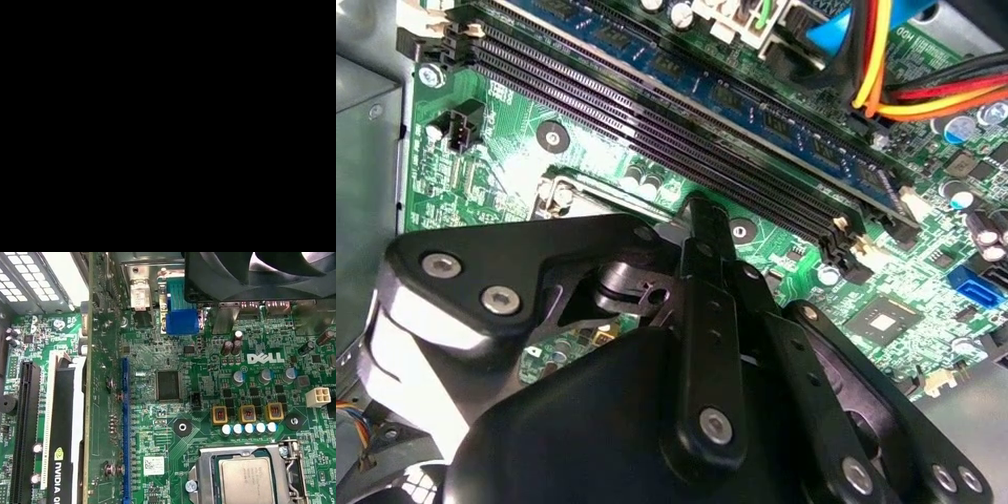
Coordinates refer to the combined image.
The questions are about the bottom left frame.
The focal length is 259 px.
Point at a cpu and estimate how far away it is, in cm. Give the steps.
Pixel: (247, 483)
Endpoints: (221, 484), (271, 479)
Apparent size = √((271 - 221)² + (484 - 479)²) = 50 px
True size ≈ 3.1 cm
Depth = focal length · true size / apparent size = 259 · 3.1 / 50 = 16.1 cm
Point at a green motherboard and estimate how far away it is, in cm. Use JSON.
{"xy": [188, 351], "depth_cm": 18.1}
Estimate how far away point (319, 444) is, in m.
0.171
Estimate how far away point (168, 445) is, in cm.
16.8
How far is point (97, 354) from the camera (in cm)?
11.1
